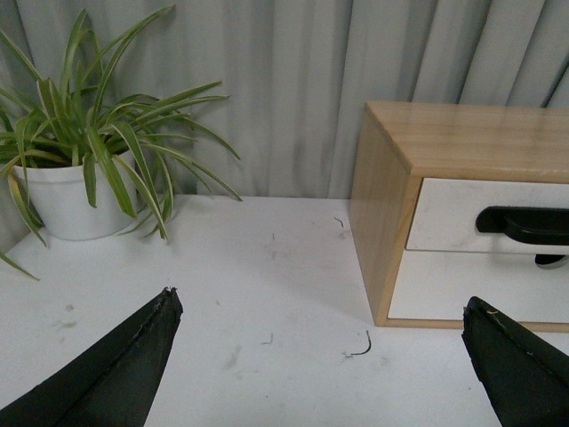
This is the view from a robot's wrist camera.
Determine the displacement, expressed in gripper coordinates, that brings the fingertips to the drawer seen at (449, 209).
Right: 149 mm / down: 92 mm / forward: 220 mm
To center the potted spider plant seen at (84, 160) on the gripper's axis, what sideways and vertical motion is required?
Left: 260 mm / down: 89 mm
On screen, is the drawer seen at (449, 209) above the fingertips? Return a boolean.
True
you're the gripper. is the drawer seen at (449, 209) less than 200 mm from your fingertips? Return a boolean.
False
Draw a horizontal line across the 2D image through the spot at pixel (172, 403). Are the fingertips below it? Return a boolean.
False
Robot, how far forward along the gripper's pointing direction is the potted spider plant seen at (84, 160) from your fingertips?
Around 344 mm
